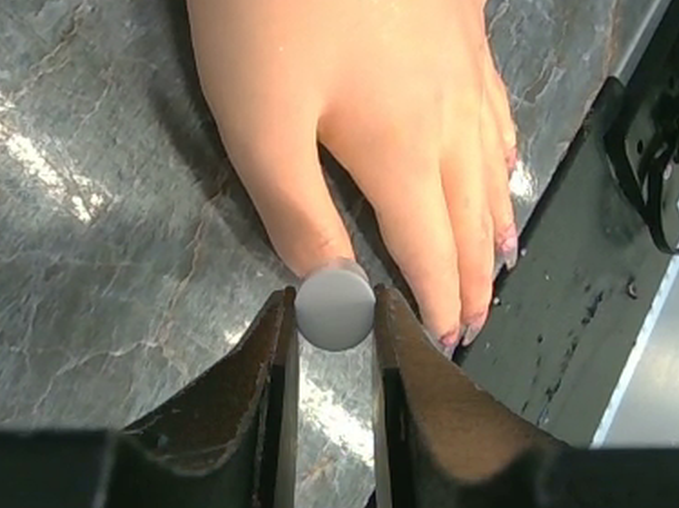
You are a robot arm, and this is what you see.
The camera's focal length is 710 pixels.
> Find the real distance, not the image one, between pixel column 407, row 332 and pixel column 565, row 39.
192 mm.
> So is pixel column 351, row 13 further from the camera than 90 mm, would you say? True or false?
True.
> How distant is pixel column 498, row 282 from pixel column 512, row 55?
81 mm.
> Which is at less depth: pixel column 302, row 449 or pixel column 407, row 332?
Pixel column 407, row 332.
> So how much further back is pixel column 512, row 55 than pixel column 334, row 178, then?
49 mm.
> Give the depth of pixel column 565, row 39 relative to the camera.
267 mm.
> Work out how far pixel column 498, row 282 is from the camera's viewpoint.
261 mm.
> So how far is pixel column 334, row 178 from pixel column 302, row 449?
77 mm.
